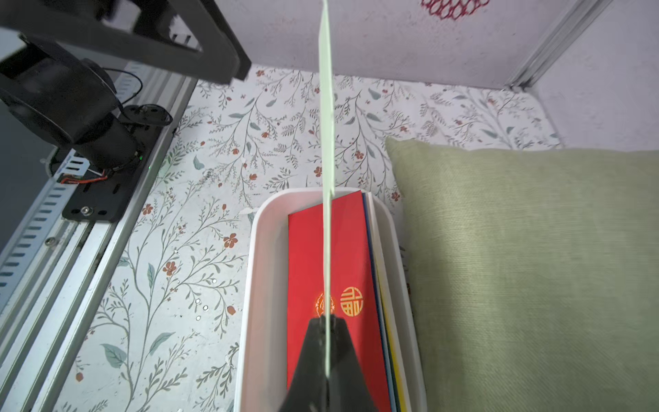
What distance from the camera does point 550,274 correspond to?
18.7cm

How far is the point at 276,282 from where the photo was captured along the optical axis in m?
0.286

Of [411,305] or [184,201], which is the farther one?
[184,201]

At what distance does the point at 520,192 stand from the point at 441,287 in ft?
0.384

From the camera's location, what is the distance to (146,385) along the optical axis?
0.243 m

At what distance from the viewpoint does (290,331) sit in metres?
0.255

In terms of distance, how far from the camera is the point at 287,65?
0.550m

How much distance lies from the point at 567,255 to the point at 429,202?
0.114 metres

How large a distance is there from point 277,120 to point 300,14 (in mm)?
224

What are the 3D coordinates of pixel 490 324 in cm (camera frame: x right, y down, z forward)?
(13.2, 9.2, 18.5)

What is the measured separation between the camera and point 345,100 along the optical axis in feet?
1.485

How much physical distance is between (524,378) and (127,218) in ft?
1.486

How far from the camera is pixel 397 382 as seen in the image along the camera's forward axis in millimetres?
200

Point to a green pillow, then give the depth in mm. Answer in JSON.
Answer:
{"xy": [517, 267], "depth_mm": 195}

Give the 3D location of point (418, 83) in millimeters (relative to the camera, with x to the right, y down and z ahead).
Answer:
(197, -237, 495)

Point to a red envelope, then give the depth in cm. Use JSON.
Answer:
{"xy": [310, 256], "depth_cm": 27.5}

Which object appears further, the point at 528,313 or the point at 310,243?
the point at 310,243

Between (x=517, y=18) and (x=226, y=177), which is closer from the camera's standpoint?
(x=226, y=177)

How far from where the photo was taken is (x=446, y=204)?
240mm
